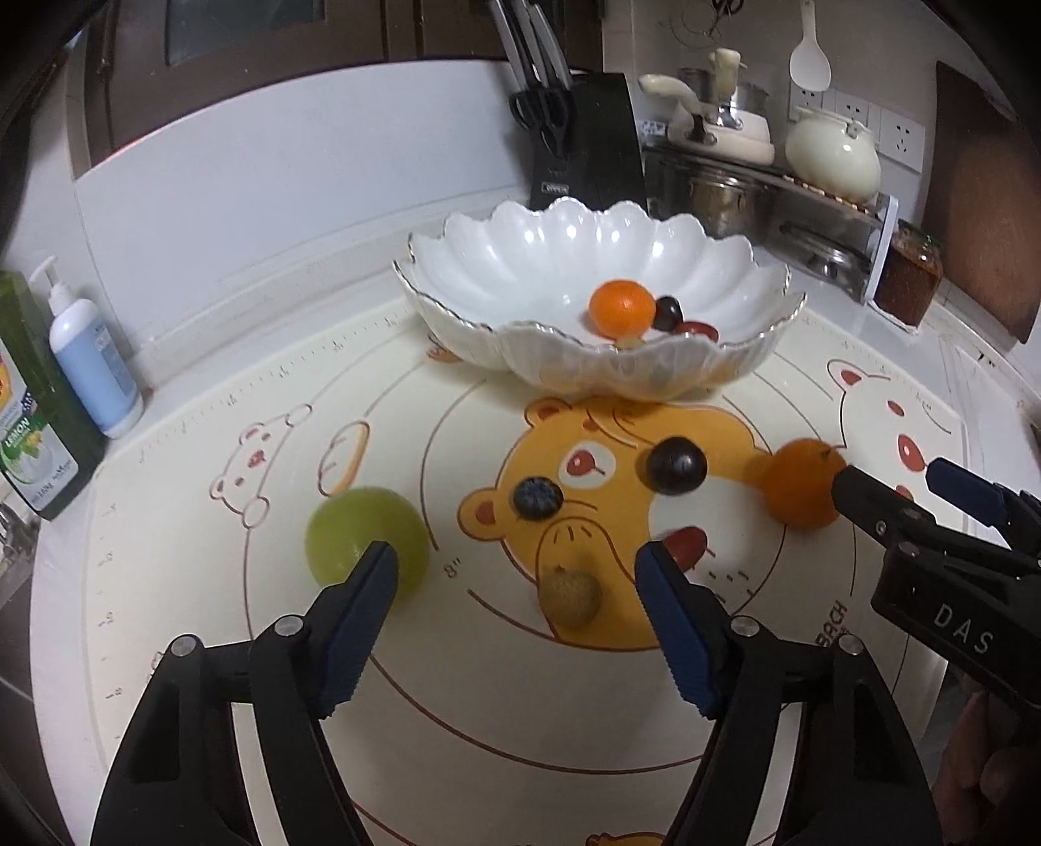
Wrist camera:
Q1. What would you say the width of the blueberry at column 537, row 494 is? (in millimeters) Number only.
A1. 22

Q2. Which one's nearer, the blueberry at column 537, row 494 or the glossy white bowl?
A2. blueberry

